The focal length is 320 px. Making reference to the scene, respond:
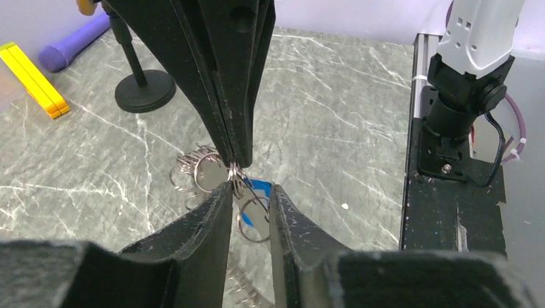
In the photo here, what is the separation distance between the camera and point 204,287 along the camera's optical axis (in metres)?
0.082

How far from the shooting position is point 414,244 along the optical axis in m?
0.395

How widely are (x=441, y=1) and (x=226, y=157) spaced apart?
67.9 cm

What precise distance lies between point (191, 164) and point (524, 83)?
604 millimetres

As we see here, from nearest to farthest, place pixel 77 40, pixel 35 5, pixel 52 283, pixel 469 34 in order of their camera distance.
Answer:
pixel 52 283
pixel 469 34
pixel 35 5
pixel 77 40

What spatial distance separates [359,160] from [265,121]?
0.544ft

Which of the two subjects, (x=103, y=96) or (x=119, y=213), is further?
(x=103, y=96)

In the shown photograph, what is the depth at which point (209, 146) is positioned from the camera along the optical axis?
50.2 cm

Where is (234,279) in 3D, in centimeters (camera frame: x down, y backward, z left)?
(14.7, -37.2, 4.5)

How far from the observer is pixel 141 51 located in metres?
0.681

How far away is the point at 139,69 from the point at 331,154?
360 mm

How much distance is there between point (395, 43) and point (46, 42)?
0.720 meters

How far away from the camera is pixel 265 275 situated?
375 mm

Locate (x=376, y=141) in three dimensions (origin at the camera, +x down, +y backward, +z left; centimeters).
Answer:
(-2.0, -50.5, -16.2)

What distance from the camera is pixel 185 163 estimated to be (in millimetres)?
483

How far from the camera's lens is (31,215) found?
43.0cm

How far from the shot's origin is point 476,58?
35.9 centimetres

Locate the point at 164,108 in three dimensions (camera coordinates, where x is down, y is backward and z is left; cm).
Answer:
(-8.0, -56.2, 19.3)

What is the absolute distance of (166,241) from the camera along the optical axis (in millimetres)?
80

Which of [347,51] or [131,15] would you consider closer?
[131,15]

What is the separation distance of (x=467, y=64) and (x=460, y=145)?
0.152 metres

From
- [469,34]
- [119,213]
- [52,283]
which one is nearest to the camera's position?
[52,283]

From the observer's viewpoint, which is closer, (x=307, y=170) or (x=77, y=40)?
(x=307, y=170)
